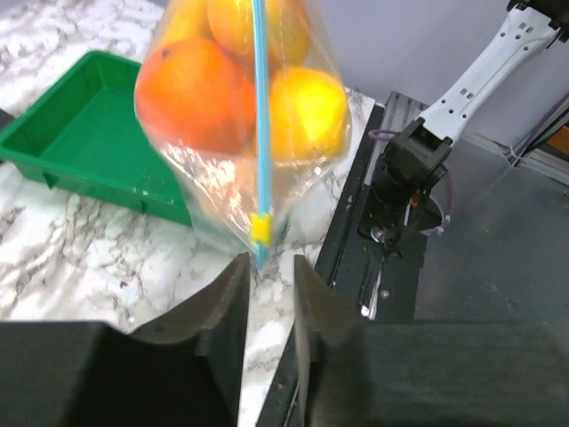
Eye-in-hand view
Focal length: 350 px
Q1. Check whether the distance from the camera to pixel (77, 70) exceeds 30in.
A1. Nope

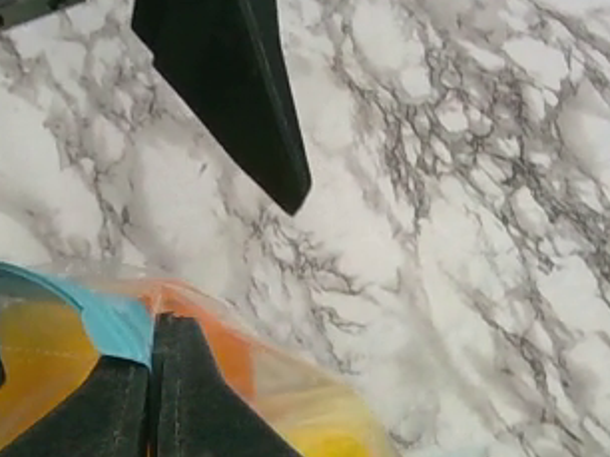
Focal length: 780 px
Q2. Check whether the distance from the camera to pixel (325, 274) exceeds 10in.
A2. Yep

